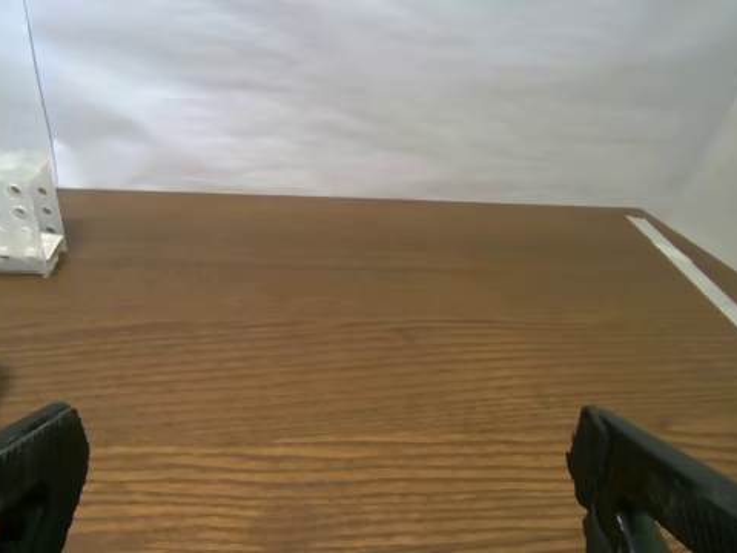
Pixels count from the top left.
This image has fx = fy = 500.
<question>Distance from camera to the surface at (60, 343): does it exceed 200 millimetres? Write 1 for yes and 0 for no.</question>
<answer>1</answer>
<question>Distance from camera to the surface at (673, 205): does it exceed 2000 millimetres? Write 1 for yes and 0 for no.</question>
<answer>0</answer>
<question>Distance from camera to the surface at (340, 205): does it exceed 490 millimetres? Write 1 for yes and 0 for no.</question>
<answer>1</answer>
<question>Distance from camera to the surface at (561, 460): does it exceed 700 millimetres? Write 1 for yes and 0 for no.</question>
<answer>0</answer>
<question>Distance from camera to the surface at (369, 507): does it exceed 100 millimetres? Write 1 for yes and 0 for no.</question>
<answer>1</answer>
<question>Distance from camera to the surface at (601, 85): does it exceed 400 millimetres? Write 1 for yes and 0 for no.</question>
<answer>1</answer>
